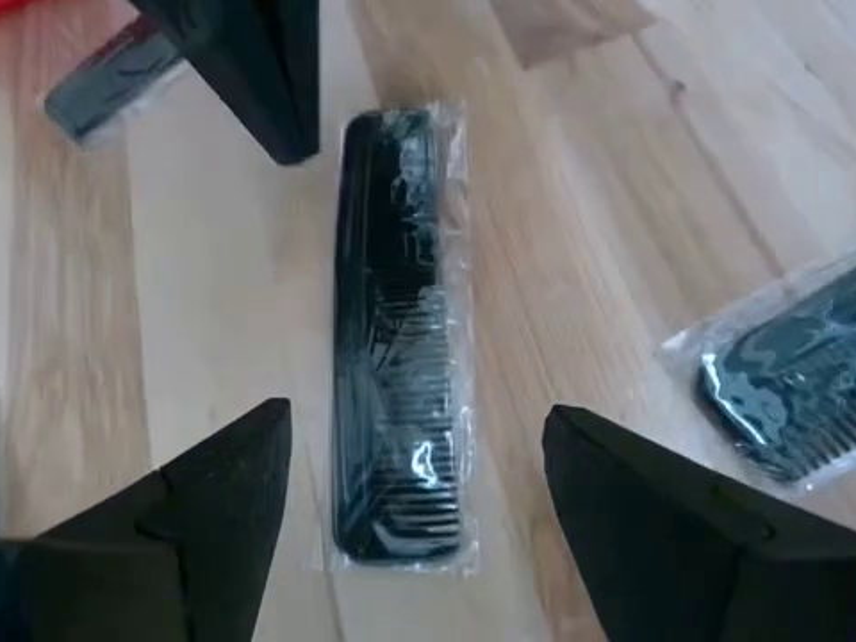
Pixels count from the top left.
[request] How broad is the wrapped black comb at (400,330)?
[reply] 36 mm.
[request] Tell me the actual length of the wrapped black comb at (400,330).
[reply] 130 mm.
